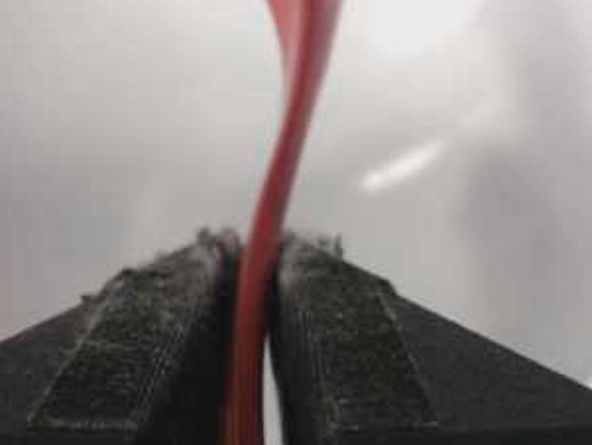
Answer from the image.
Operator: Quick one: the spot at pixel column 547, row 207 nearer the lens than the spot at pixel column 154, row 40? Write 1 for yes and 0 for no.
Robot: 1
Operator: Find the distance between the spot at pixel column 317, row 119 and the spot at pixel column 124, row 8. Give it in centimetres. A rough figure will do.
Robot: 4 cm.
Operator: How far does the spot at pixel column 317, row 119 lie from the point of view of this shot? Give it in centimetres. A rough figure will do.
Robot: 22 cm.
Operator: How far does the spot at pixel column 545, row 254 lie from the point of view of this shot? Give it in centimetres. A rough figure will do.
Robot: 18 cm.
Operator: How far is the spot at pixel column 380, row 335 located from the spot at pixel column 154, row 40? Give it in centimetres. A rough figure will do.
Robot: 12 cm.
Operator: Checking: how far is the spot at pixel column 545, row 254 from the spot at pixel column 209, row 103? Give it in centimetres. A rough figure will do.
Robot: 7 cm.
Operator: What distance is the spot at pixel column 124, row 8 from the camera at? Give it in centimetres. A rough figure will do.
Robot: 22 cm.
